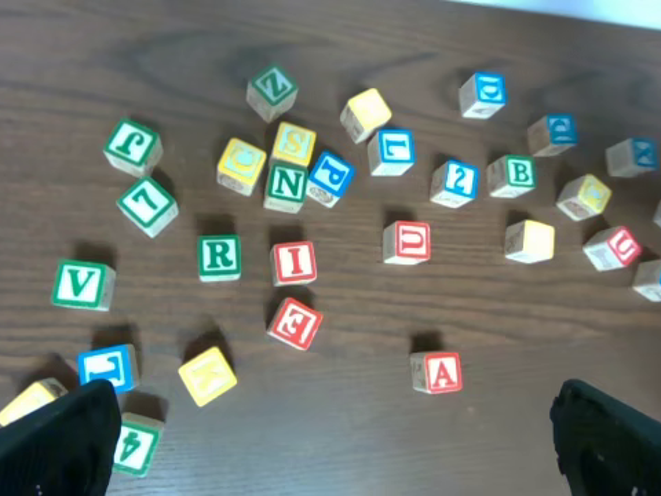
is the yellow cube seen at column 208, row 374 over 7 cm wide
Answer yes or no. no
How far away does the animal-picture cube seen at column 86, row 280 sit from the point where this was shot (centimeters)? approximately 30 cm
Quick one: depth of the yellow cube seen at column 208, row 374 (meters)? approximately 0.31 m
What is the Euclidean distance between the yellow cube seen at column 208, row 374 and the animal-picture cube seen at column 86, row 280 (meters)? approximately 0.10 m
